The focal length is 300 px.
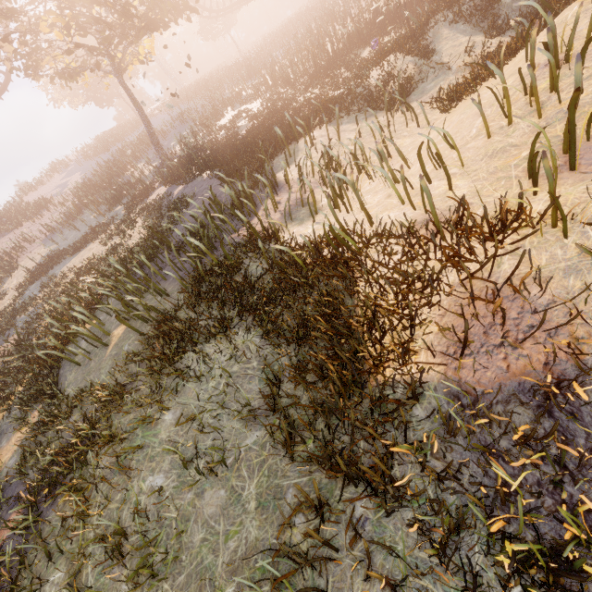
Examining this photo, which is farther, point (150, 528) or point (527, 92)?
point (527, 92)

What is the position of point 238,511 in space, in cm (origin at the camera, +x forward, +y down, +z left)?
(345, 252, 67)

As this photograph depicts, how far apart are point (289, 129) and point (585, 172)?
11.8 meters

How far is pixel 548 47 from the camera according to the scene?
4.67 meters

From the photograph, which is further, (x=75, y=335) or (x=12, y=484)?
(x=75, y=335)

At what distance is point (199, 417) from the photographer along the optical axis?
4.38 metres

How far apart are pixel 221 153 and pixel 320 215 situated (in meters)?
10.8

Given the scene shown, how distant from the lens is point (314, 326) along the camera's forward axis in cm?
499

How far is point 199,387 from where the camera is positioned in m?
4.98

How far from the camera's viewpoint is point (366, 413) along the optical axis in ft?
10.6

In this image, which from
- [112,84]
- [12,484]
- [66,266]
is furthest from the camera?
[112,84]

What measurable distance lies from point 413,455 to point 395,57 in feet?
44.3

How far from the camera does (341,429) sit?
332 cm

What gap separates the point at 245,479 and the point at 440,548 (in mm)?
2397

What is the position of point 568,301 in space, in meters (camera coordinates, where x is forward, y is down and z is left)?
(2.37, 0.04, -2.18)

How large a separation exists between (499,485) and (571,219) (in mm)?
2672

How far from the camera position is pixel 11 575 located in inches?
160

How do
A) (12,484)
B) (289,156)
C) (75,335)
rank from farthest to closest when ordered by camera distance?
(289,156) > (75,335) > (12,484)

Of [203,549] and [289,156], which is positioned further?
[289,156]

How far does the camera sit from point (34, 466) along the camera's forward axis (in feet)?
17.4

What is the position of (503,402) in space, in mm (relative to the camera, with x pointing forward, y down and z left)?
(2553, 921, -1791)

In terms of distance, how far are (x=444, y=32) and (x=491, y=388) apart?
47.6 feet

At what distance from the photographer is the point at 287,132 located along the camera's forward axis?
39.5 ft
